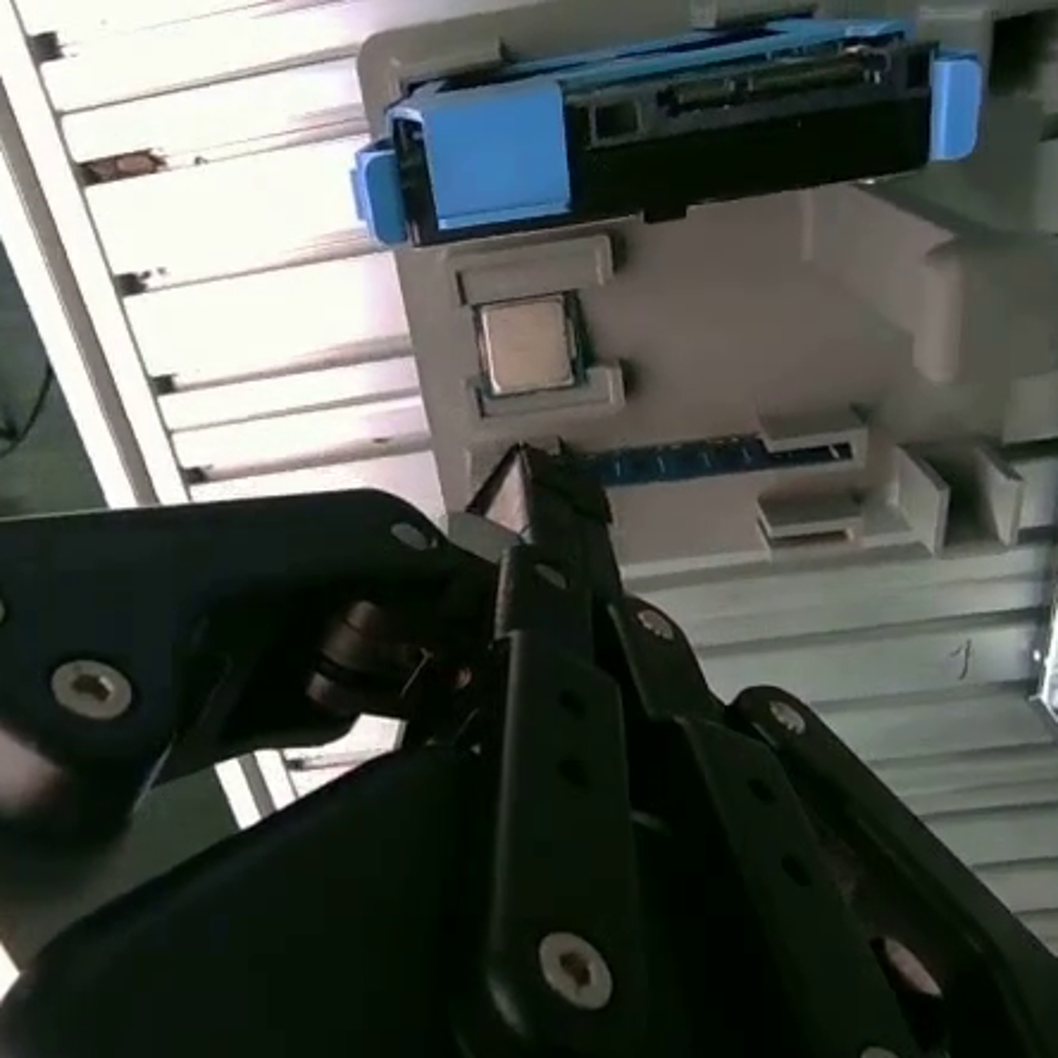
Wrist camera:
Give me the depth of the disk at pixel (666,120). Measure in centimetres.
The disk at pixel (666,120) is at a depth of 17.7 centimetres.
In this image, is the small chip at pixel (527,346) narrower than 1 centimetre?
no
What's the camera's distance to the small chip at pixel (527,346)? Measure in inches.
The small chip at pixel (527,346) appears at a camera distance of 13.5 inches.
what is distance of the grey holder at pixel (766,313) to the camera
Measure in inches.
Measured from the camera, the grey holder at pixel (766,313) is 13.4 inches away.
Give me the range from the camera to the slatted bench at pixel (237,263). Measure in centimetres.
In this image, the depth of the slatted bench at pixel (237,263) is roughly 34.9 centimetres.
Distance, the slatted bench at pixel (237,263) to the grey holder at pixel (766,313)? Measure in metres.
Measured point to point, the slatted bench at pixel (237,263) and the grey holder at pixel (766,313) are 0.195 metres apart.
